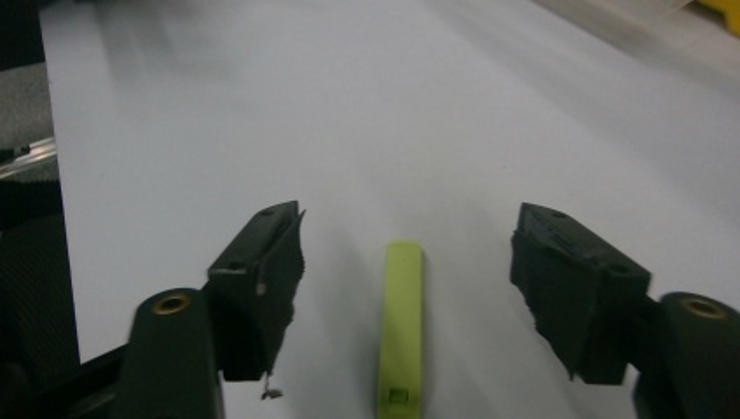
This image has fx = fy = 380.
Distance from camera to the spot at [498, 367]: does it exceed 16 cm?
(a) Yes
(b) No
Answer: (b)
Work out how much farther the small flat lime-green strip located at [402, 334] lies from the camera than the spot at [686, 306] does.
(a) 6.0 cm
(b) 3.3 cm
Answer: (a)
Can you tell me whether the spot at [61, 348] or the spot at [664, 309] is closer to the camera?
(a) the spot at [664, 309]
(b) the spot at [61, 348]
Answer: (a)
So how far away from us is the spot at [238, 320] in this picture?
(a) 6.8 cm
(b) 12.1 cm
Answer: (a)
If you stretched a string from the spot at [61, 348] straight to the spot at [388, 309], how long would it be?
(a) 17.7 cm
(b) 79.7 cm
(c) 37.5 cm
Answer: (a)
